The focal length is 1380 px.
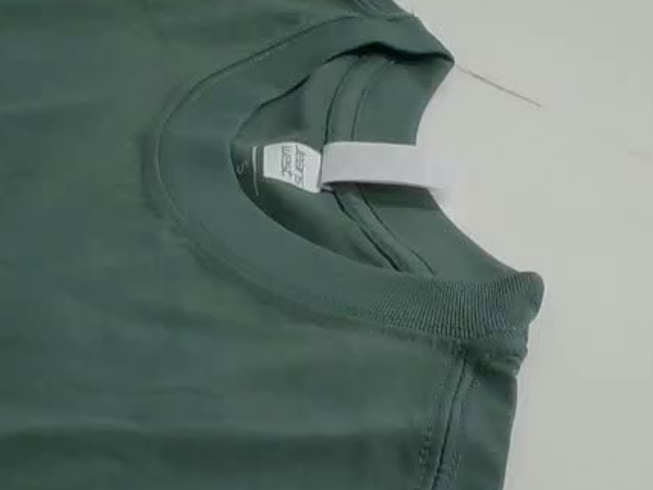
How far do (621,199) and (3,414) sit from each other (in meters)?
0.212

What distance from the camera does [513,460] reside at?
34.9 cm

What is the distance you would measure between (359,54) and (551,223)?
0.123 m

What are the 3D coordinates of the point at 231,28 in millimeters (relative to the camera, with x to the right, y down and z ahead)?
(-36, -82, 523)

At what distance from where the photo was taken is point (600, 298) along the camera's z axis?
1.332 feet

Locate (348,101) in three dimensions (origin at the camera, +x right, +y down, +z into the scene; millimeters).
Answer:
(8, -50, 486)

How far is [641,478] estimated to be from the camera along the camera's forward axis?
34.7 centimetres

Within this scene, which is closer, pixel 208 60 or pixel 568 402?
pixel 568 402

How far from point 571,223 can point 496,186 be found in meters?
0.029

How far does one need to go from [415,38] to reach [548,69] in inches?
2.00

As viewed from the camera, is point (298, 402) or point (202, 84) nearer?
point (298, 402)

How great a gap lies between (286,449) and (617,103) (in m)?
0.218

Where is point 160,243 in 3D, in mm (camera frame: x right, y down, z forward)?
(-49, 0, 410)

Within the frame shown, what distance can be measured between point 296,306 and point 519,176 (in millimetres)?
104

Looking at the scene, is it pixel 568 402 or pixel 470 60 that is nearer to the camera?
pixel 568 402

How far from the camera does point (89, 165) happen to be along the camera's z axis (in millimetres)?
439

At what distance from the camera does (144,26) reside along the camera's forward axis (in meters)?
0.519

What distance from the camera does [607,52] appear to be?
535 mm

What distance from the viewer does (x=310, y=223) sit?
0.424 metres

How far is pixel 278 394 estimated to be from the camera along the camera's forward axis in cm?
36.5

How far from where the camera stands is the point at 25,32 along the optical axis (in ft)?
1.660
